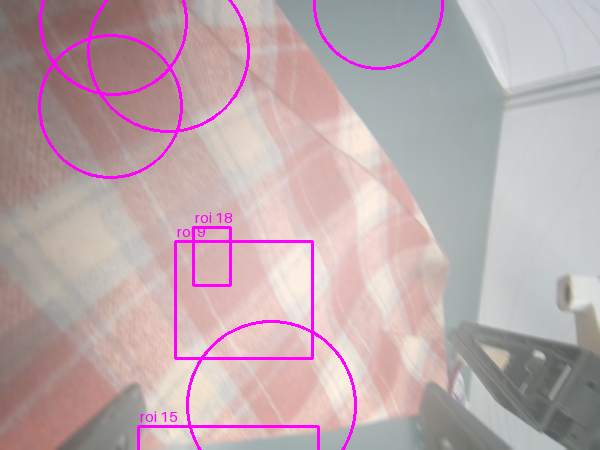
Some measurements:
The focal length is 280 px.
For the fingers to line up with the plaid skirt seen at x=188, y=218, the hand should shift 2 in left.
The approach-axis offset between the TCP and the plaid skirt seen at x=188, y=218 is 3 in.
